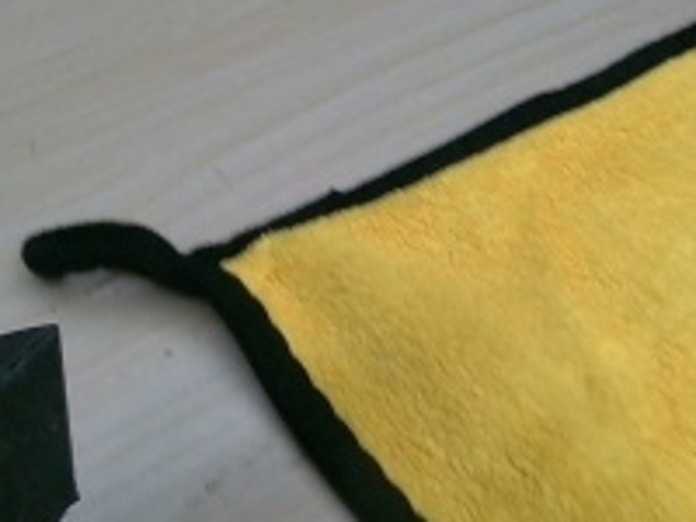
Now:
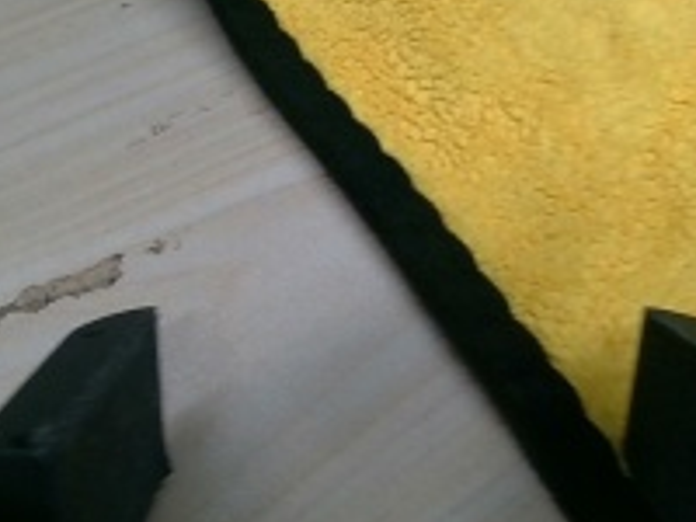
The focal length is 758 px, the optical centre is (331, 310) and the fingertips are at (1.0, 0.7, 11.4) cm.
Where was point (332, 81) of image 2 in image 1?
[363, 438]
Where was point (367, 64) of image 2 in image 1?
[390, 419]
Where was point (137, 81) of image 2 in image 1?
[188, 436]
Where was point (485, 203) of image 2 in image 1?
out of view
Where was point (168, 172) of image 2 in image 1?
out of view
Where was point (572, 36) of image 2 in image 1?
[557, 382]
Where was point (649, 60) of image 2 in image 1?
[619, 403]
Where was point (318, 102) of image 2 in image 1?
[352, 461]
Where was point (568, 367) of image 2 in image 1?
out of view
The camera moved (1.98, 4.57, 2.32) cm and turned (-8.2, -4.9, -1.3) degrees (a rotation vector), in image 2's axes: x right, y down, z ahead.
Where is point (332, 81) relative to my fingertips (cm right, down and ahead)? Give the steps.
Same point in image 1: (363, 438)
Lens distortion: small
Corrected for the turn = (363, 438) rotated by (8.2, 4.9, 1.3) degrees = (426, 330)
Parallax in y = 330 − 81 = 249 px
Pixels from centre = 330 − 310 = 20 px
Depth = (focal length × move down − pixels from centre × move ahead) ÷ parallax = (758 × 4.57 − 20 × 2.32) ÷ 249 = (3464.06 − 46.4) ÷ 249 = 3417.66 ÷ 249 = 13.7 cm
Right of the camera = (x − centre x) × depth ÷ focal length = (332 − 331) × 13.7 ÷ 758 = 0.0 cm
Down from the camera = (y − centre y) × depth ÷ focal length = (81 − 310) × 13.7 ÷ 758 = -4.1 cm
Offset = (right, down, depth) − fingertips = (0.0, -4.1, 13.7) − (1.0, 0.7, 11.4) = (-1.0, -4.8, 2.3) cm
Between the fingers? no
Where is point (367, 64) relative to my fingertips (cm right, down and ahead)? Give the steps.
Same point in image 1: (390, 419)
Lens distortion: small
Corrected for the turn = (390, 419) rotated by (8.2, 4.9, 1.3) degrees = (454, 312)
Parallax in y = 312 − 64 = 248 px
Pixels from centre = 312 − 310 = 2 px
Depth = (focal length × move down − pixels from centre × move ahead) ÷ parallax = (758 × 4.57 − 2 × 2.32) ÷ 248 = (3464.06 − 4.64) ÷ 248 = 3459.42 ÷ 248 = 13.9 cm
Right of the camera = (x − centre x) × depth ÷ focal length = (367 − 331) × 13.9 ÷ 758 = 0.7 cm
Down from the camera = (y − centre y) × depth ÷ focal length = (64 − 310) × 13.9 ÷ 758 = -4.5 cm
Offset = (right, down, depth) − fingertips = (0.7, -4.5, 13.9) − (1.0, 0.7, 11.4) = (-0.3, -5.2, 2.5) cm
Between the fingers? no
